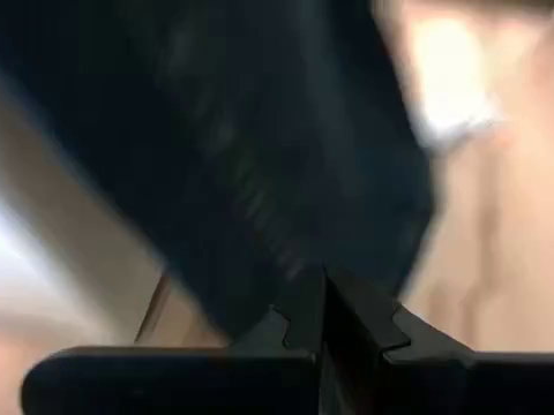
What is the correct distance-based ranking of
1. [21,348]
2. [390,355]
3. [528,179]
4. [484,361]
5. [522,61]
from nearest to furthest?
1. [484,361]
2. [390,355]
3. [21,348]
4. [528,179]
5. [522,61]

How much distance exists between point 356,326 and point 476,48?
49.5 centimetres

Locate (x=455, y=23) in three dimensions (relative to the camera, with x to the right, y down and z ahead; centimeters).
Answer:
(23.8, -24.6, 49.2)

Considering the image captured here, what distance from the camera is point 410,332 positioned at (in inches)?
2.46

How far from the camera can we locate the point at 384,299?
0.252 feet

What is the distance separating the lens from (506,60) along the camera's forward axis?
435 millimetres

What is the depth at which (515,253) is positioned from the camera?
260 mm

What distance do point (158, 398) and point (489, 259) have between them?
0.897 ft

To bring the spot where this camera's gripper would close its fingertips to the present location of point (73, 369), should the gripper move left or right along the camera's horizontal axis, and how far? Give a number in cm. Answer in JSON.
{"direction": "left", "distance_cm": 3.1}

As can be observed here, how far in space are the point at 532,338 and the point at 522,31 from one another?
44.3 centimetres

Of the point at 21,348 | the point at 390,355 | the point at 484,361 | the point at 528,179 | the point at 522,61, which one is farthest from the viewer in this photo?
the point at 522,61

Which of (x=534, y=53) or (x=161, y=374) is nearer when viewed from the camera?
(x=161, y=374)

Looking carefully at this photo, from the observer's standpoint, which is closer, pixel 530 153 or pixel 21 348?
pixel 21 348

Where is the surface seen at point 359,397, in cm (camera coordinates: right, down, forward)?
(1.5, 3.6, 6.9)

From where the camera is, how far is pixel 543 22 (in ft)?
1.66

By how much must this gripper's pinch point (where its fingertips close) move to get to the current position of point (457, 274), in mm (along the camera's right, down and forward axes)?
(110, 26, 139)

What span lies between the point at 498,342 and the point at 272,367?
23.8 centimetres

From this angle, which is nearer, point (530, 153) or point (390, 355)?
point (390, 355)

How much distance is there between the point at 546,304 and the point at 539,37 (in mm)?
409

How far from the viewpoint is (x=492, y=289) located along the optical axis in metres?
0.24

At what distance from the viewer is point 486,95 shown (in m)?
0.39

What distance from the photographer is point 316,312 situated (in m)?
0.07

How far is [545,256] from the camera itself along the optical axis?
10.19 inches

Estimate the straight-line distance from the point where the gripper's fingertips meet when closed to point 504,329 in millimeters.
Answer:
182

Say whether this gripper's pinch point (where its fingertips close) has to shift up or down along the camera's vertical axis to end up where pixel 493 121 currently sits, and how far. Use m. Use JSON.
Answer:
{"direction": "up", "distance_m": 0.104}

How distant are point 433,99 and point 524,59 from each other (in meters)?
0.16

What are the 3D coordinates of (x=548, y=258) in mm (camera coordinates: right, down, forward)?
(192, 36, 257)
